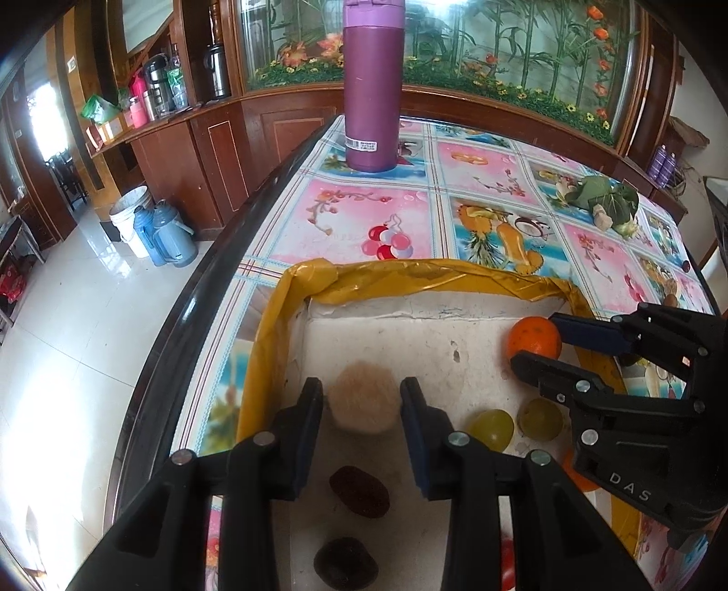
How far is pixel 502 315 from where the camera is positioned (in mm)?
167

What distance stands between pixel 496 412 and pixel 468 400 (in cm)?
2.2

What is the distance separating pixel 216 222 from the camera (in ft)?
4.039

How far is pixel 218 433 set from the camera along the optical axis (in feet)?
0.423

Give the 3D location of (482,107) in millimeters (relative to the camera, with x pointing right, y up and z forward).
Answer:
(479, 801, 787)

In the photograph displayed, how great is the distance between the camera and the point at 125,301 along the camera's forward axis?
44.96 inches

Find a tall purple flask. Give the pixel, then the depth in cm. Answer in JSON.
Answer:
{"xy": [371, 87], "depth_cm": 21.1}

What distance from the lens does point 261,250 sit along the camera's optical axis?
0.202 m

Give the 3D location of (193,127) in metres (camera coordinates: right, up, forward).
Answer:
(-0.691, 0.774, 0.818)

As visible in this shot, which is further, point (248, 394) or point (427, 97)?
point (427, 97)

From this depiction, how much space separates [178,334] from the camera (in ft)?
0.533

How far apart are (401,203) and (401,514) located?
247mm

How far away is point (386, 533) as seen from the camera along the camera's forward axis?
0.333 feet

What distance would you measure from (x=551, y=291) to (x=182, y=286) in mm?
1448

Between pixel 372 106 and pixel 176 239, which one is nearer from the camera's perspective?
pixel 372 106

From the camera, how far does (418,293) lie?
0.500 ft

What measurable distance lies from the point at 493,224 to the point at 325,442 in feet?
0.771

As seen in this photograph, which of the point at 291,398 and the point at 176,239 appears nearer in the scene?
the point at 291,398
